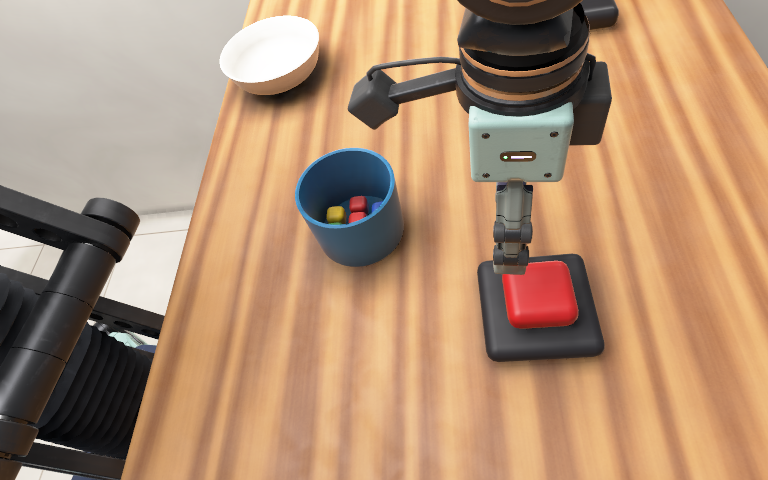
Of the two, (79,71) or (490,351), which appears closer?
(490,351)

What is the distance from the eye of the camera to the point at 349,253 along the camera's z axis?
1.604 feet

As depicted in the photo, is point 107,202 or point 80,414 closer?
point 107,202

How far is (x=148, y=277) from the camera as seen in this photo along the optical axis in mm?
1482

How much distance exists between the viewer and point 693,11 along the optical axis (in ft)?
2.087

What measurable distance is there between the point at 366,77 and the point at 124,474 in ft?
1.354

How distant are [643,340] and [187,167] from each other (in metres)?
1.321

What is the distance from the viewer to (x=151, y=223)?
1.602 meters

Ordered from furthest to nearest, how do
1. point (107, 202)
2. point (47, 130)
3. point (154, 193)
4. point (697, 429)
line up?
1. point (154, 193)
2. point (47, 130)
3. point (107, 202)
4. point (697, 429)

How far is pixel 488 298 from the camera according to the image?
0.448 m

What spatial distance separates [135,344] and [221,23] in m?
0.714

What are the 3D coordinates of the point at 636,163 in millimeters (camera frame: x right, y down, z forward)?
(272, -82, 525)

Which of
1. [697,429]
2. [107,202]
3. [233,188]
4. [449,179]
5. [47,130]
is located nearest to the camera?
[697,429]

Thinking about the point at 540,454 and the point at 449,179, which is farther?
the point at 449,179

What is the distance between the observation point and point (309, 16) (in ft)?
2.597

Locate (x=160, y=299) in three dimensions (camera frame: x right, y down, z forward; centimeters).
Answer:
(-65.7, 17.5, 143.0)

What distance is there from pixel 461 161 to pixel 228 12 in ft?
2.374

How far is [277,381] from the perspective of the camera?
464mm

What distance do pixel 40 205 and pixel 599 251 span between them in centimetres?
53.0

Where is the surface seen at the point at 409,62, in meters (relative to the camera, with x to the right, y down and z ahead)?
(0.014, -0.098, 0.269)

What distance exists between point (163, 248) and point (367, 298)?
1242mm

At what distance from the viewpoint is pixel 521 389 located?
420 mm

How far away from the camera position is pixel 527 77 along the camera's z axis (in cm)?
23.0
